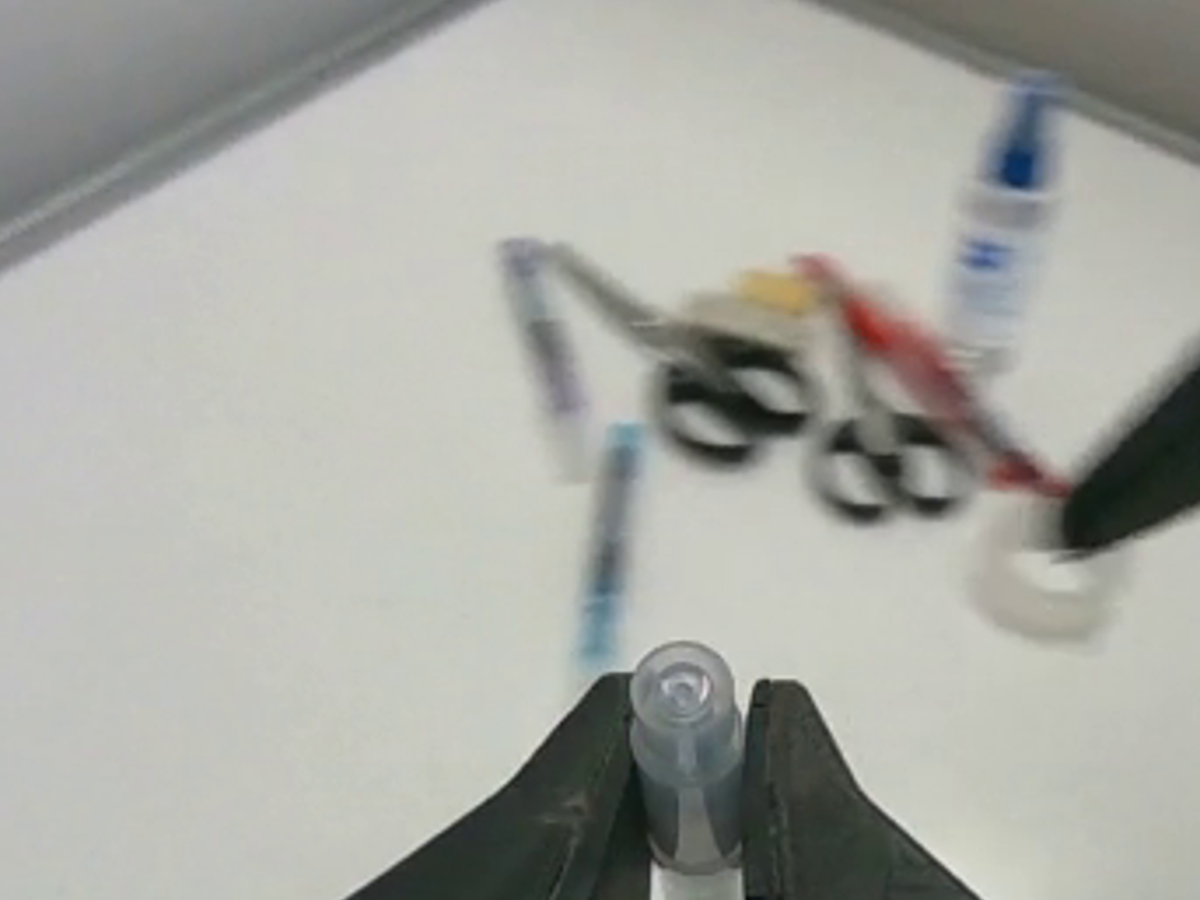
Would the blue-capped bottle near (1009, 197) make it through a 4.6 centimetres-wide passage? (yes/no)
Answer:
yes
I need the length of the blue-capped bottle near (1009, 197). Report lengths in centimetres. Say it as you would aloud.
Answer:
twelve centimetres
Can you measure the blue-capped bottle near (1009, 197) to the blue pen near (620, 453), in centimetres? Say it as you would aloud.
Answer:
eighteen centimetres
